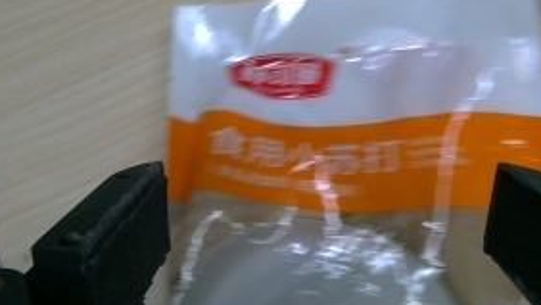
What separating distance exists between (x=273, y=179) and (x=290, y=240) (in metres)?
0.03

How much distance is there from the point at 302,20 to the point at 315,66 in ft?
0.08

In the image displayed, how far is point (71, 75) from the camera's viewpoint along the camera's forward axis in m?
0.21

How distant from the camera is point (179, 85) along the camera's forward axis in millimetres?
179

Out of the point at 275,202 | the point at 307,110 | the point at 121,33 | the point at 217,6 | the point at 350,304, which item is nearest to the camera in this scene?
the point at 350,304

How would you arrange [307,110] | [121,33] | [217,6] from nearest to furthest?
[307,110], [217,6], [121,33]

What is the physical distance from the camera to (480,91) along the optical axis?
0.518ft

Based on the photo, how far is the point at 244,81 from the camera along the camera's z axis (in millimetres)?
181

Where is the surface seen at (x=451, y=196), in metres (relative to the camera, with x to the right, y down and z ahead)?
(0.063, 0.015, 0.140)

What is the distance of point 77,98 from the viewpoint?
0.657 ft

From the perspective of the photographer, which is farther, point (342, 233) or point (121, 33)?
point (121, 33)

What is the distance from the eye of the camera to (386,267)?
0.437ft

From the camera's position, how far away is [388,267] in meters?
0.13

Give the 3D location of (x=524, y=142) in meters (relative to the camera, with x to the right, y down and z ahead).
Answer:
(0.093, -0.004, 0.147)

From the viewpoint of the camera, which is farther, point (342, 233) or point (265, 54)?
point (265, 54)

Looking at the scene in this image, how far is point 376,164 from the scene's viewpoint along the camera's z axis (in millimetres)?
153

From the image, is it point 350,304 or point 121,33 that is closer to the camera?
point 350,304

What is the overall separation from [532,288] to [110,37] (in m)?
0.21

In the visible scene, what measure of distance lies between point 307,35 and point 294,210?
8.4 cm

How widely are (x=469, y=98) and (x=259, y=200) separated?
0.09 meters

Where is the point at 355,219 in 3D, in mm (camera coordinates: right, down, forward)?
(30, 24, 145)

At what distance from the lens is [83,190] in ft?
0.59

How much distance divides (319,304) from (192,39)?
12.9 centimetres
